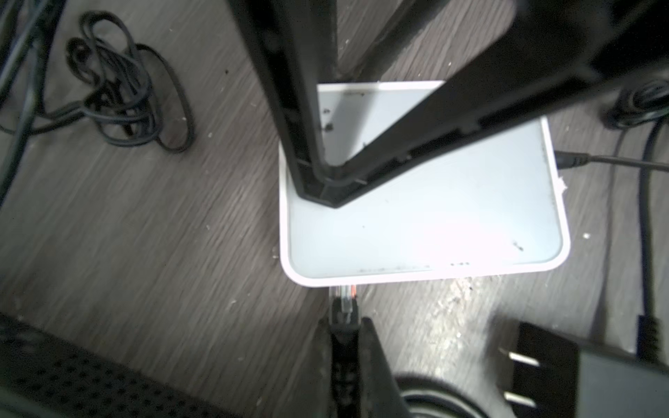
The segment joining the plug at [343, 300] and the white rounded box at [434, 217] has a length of 4.6 centimetres.
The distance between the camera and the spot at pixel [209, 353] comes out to 9.6 centimetres.
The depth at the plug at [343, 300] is 8.6 centimetres.
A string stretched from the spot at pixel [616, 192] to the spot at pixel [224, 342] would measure 19.2 centimetres.
